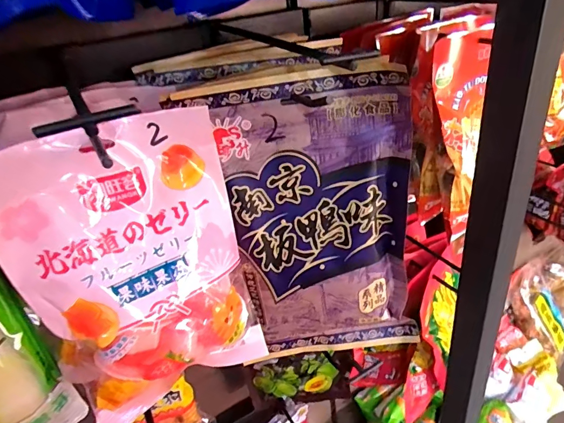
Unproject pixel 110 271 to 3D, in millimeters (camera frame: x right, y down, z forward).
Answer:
(-122, 43, 287)

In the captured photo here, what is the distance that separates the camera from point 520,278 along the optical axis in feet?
3.222

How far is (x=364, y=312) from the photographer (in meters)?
0.366

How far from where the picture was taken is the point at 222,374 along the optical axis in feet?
2.120

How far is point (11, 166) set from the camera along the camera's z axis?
0.251m

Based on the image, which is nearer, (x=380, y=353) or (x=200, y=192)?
(x=200, y=192)

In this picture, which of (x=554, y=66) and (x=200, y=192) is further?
(x=200, y=192)

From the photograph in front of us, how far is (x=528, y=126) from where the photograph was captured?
0.247 metres

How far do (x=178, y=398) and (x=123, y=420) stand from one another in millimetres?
216

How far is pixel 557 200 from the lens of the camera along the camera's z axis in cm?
70.1

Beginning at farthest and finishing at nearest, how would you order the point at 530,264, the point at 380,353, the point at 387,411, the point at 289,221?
the point at 530,264, the point at 387,411, the point at 380,353, the point at 289,221

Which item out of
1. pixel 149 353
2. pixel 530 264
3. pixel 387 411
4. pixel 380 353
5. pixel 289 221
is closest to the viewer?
pixel 149 353

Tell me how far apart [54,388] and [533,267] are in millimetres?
1094

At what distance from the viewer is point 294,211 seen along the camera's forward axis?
34.3 centimetres

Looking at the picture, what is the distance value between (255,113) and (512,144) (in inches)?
7.44

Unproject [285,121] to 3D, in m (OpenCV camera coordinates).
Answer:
(0.003, -0.074, 0.316)

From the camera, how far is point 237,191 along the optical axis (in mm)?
333

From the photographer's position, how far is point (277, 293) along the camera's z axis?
0.366 metres

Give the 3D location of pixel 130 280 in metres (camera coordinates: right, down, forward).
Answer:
(-0.111, 0.051, 0.294)

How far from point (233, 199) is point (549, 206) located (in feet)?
2.203

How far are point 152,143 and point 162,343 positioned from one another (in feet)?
0.508

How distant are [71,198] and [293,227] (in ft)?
0.562

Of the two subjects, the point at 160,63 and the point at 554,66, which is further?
the point at 160,63
